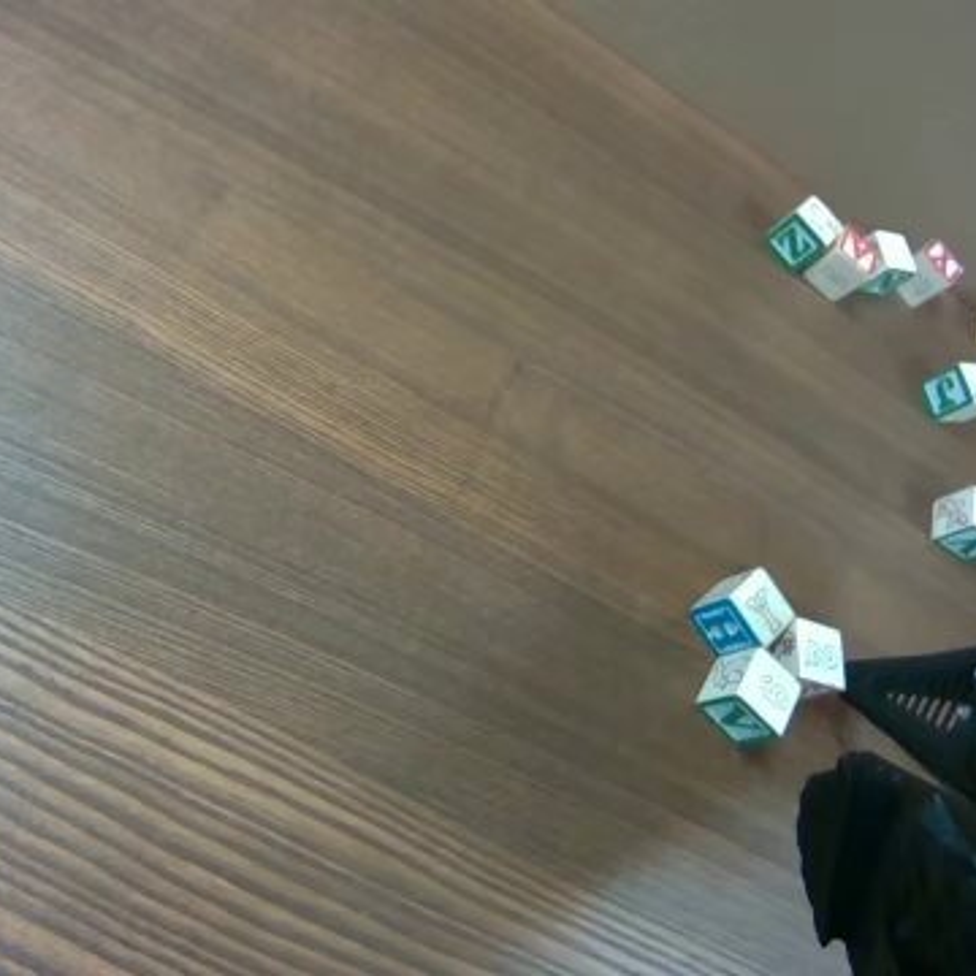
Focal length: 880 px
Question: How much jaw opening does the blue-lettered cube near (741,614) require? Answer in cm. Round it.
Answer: I'd put it at 4 cm.

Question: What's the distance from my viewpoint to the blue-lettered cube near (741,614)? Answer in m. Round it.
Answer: I'd estimate 0.40 m.

